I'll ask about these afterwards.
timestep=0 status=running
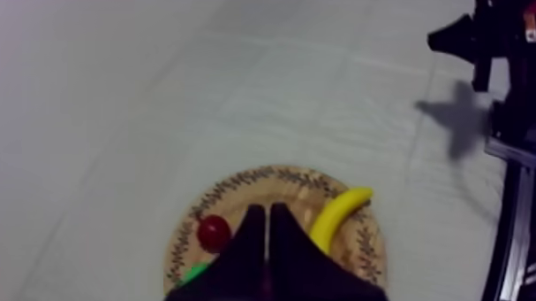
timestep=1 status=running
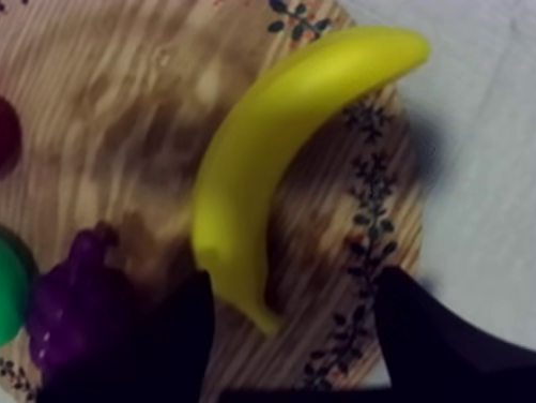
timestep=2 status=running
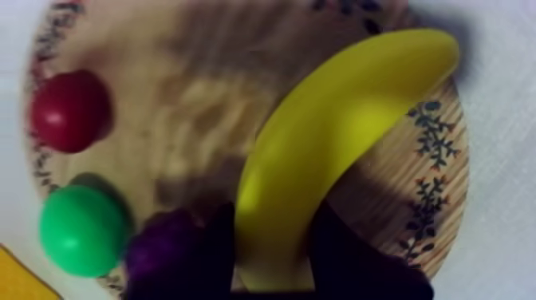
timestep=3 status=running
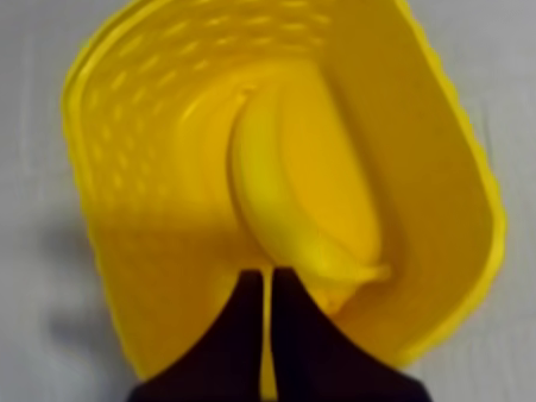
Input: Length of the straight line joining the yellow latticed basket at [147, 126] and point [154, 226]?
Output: 0.065m
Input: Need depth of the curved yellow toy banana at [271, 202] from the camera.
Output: 0.298m
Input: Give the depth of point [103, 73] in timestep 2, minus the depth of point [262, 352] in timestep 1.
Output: -0.049m
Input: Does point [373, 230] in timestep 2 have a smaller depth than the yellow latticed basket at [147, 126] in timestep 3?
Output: Yep
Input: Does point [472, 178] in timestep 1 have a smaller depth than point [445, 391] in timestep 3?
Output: Yep
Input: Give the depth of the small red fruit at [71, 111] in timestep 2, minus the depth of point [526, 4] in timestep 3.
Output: -0.163m
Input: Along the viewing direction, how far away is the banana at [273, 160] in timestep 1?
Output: 0.178m
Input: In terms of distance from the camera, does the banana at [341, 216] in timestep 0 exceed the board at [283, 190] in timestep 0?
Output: Nope
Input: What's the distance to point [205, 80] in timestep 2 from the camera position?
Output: 0.172m
